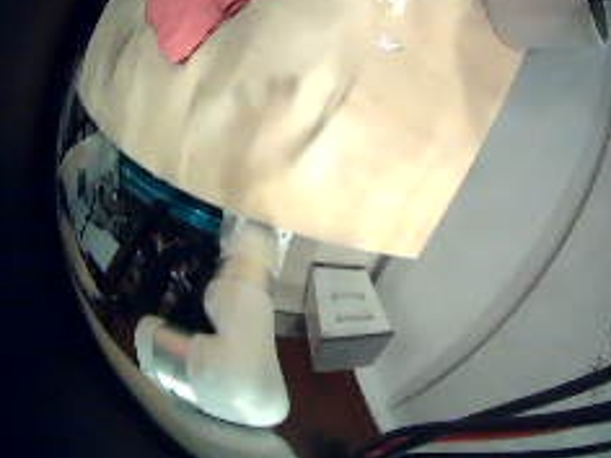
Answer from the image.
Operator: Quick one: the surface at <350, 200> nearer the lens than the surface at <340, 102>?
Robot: No
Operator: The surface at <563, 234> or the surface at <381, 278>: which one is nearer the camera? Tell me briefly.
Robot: That would be the surface at <563, 234>.
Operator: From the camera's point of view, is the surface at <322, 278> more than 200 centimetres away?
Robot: No
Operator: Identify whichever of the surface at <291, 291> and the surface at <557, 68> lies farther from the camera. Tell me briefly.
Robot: It's the surface at <291, 291>.
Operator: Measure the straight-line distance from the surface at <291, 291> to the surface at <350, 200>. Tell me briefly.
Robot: Just about 134.5 centimetres.
